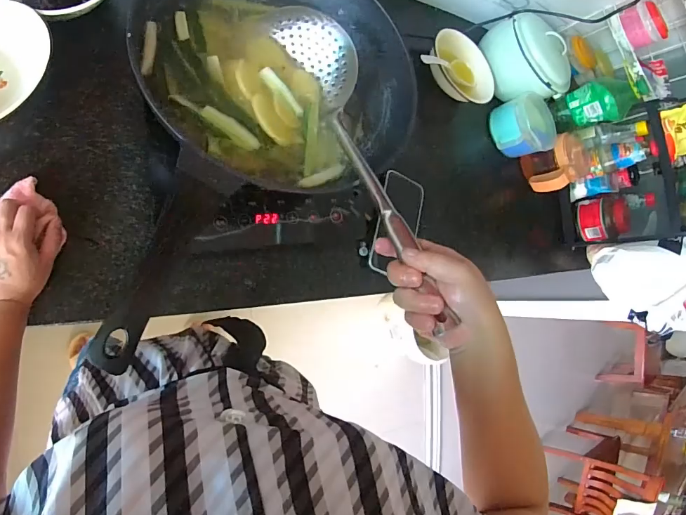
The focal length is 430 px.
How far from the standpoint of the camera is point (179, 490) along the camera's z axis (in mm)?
180

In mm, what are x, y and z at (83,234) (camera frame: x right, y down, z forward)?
(-300, -32, 439)

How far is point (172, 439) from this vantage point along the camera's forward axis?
7.96 inches

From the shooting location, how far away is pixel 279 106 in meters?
0.47

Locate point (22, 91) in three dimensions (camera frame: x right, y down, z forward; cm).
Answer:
(-37.6, -21.8, 39.2)

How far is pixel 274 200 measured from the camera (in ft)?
1.69

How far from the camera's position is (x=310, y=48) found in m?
0.50

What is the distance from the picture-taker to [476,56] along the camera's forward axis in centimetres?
77.2

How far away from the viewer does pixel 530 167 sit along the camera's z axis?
86.8 cm

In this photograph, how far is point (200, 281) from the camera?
517mm

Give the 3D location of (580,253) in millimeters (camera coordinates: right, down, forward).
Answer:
(608, -22, 974)

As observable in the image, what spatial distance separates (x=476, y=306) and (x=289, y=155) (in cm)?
25.9

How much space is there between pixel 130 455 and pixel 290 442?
9.4cm

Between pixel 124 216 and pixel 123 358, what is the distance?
0.779ft

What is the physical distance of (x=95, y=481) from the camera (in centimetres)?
16.5

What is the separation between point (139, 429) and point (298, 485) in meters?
0.09

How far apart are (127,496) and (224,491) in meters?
0.05
